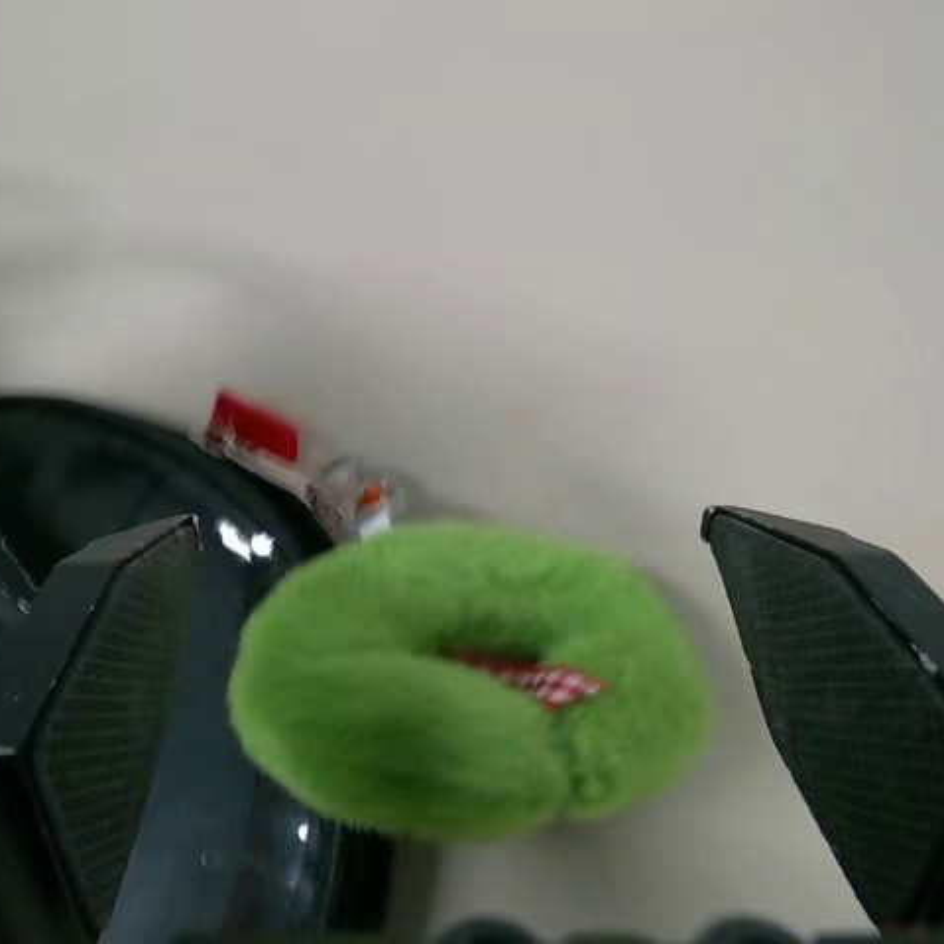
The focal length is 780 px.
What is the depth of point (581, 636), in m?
0.136
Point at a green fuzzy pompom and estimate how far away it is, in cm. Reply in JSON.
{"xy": [390, 736], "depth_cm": 12.0}
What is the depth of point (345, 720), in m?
0.121
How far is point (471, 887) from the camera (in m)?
0.134
